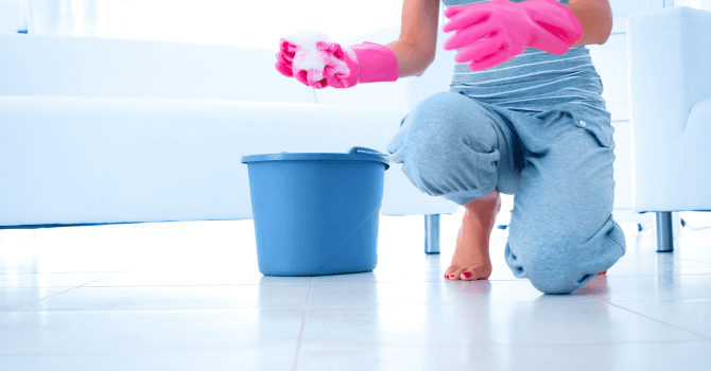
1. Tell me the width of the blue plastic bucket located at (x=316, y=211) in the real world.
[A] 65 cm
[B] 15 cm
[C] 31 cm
C
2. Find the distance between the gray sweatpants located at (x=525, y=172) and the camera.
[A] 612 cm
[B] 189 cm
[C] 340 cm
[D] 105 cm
B
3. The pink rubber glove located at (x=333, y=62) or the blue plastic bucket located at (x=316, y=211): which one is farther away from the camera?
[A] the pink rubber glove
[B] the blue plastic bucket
B
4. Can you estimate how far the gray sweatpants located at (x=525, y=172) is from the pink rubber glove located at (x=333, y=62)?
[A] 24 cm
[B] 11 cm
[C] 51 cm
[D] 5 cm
C
